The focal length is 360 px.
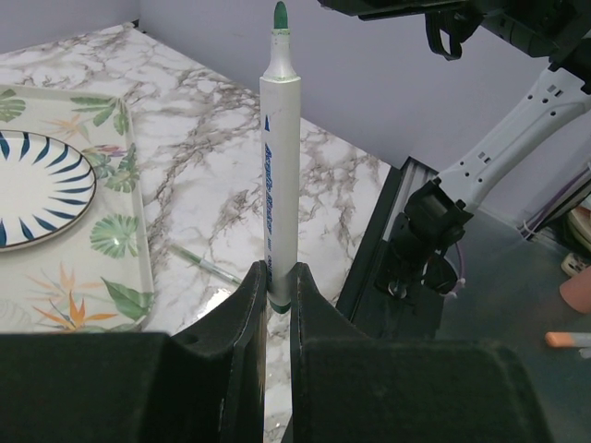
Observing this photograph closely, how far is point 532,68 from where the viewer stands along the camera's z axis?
642 millimetres

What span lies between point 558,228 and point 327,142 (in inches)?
22.63

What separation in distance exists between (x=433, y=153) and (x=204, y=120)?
49.8cm

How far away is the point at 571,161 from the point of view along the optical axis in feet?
2.321

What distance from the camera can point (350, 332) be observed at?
0.261ft

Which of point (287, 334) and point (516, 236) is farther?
point (516, 236)

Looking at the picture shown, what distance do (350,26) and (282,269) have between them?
0.720 meters

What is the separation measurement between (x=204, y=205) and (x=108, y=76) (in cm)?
36.2

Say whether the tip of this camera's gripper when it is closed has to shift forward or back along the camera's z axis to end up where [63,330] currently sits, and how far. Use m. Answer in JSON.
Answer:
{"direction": "forward", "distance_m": 0.218}

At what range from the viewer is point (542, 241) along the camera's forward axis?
0.794 metres

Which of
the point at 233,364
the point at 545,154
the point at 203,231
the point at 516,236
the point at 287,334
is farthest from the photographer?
the point at 516,236

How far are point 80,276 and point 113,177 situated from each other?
16.8 centimetres

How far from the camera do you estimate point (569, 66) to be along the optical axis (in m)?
0.411

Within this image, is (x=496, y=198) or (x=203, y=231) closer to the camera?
(x=203, y=231)

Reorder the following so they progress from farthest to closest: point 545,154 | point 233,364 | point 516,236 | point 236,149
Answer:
point 516,236, point 545,154, point 236,149, point 233,364

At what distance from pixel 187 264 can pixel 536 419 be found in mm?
473

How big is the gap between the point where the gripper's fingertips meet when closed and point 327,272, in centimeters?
39.8

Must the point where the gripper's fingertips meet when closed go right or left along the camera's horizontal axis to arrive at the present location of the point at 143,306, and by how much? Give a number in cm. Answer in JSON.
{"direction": "left", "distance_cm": 17.0}

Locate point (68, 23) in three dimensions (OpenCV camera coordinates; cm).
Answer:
(-46.1, -40.7, 71.9)

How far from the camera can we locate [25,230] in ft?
1.344

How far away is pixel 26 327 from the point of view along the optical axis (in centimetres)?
35.8

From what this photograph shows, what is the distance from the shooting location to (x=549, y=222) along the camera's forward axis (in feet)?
2.508

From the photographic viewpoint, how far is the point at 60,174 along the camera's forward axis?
1.565 feet

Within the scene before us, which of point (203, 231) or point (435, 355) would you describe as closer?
point (435, 355)

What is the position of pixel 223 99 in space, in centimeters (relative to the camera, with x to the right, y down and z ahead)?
(-15.6, -26.8, 76.1)

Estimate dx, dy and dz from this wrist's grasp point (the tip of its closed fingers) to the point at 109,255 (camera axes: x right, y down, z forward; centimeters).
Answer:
(-22.3, 1.7, 28.8)

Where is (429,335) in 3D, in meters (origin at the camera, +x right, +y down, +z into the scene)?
(0.191, 0.159, 0.521)
